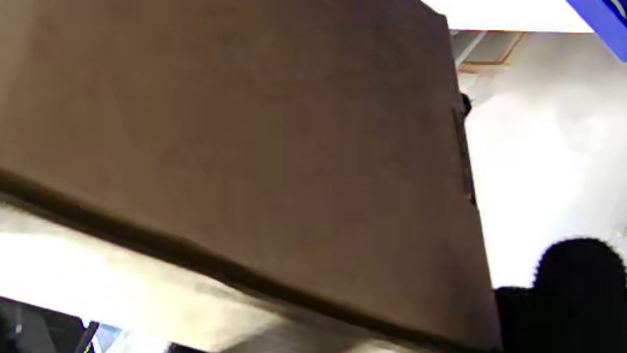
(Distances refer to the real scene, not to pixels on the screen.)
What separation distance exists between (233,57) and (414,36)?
5.1 cm

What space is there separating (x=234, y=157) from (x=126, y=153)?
1.7cm

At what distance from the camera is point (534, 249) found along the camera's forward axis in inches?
26.88

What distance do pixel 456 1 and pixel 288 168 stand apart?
2.117 feet

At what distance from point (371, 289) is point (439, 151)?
3.9cm

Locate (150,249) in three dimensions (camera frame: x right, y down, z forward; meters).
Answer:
(-0.021, 0.010, 0.084)

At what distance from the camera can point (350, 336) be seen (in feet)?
0.33

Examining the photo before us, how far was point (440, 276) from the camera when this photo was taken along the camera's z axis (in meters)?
0.11

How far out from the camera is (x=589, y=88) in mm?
700

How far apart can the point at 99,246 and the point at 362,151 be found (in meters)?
0.05

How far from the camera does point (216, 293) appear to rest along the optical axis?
92 mm

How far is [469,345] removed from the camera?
0.11m

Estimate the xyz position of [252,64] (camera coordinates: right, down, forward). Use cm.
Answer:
(-1.0, -1.8, 10.9)

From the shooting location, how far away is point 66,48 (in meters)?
0.09

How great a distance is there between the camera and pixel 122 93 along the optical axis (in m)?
0.09

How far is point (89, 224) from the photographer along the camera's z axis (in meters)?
0.08

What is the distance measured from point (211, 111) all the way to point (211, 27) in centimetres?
1.6

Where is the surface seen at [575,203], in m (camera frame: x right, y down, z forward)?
(0.265, 0.028, 0.681)
